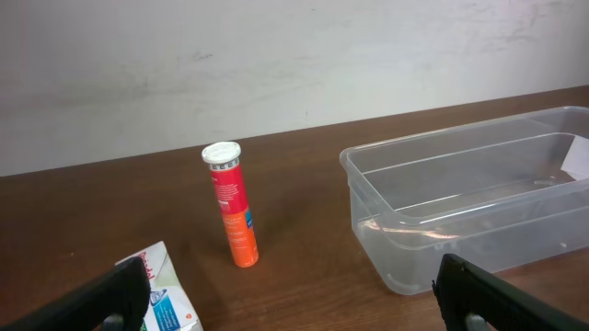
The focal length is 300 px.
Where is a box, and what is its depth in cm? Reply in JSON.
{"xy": [469, 191], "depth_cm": 39.3}
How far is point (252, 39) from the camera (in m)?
0.551
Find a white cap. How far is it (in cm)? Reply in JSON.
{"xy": [222, 152], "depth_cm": 26.6}
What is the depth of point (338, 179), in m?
0.460
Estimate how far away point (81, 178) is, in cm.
54.1
